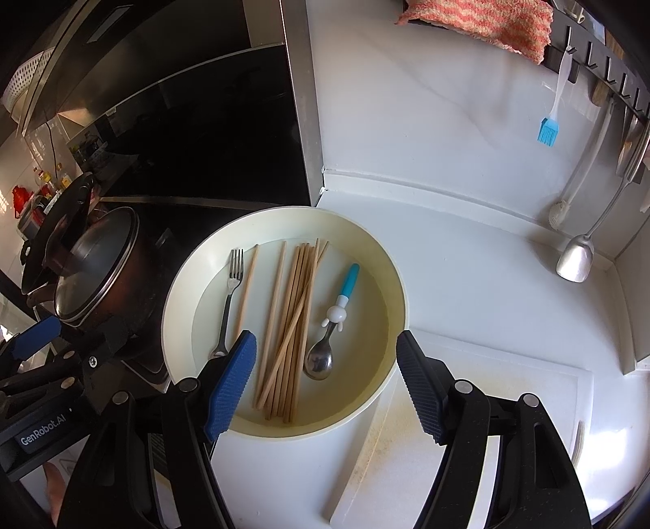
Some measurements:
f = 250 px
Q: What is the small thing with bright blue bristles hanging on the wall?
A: A basting brush
Q: Quick one: the surface at (207, 86) or the surface at (354, 184), which is farther out from the camera?
A: The surface at (354, 184)
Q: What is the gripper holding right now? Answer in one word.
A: Nothing
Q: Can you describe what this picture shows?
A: A gripper with blue-padded fingers is over a kitchen counter, where a round cream basin holds chopsticks, a fork and a spoon, next to a white cutting board and a stove with cookware.
Q: How far from the camera would you say the metal fork at pixel (229, 296) is?
A: About 32.7 centimetres
Q: Depth to the surface at (133, 248), please.
A: About 23.5 centimetres
Q: How far does the cream round basin at pixel (386, 262) lie from the point of view of this shot?
A: About 28.8 centimetres
